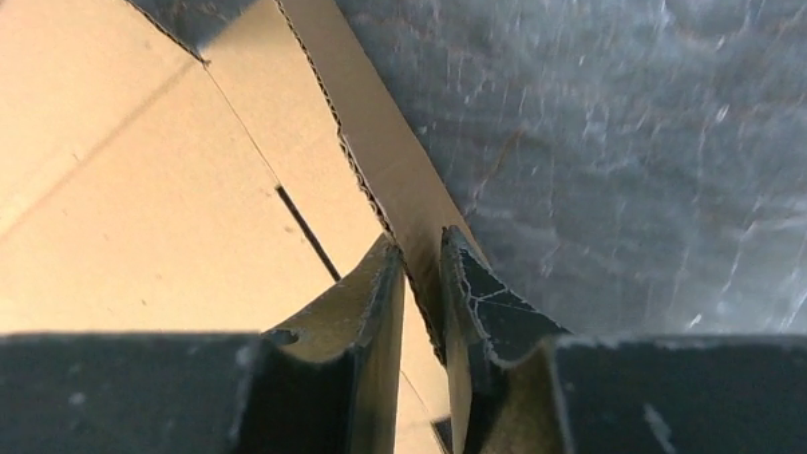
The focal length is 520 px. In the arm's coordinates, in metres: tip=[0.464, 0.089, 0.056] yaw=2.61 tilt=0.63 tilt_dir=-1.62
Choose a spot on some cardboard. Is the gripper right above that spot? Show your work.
Cardboard: at (182, 192)
Going straight down, the gripper lands at: (421, 238)
Offset right in the image ≈ -0.130 m
Offset up in the image ≈ -0.018 m, after correcting for the viewing angle (in raw pixels, the point is above the landing spot)
Image right, in the arm's axes = (cos(yaw), sin(yaw)) = (cos(2.61), sin(2.61)) = (-0.862, 0.507)
Image up, in the arm's axes = (-sin(yaw), cos(yaw)) = (-0.507, -0.862)
Move = offset right × image right + offset up × image up = -0.130 × (-0.862, 0.507) + (-0.018) × (-0.507, -0.862) = (0.121, -0.050) m
Target = tip + move = (0.464, 0.089) + (0.121, -0.050) = (0.585, 0.039) m
Distance to move = √(0.121² + (-0.050)²) = 0.131 m
Lined up (within 0.02 m)? 0.131 ≥ 0.02, so no
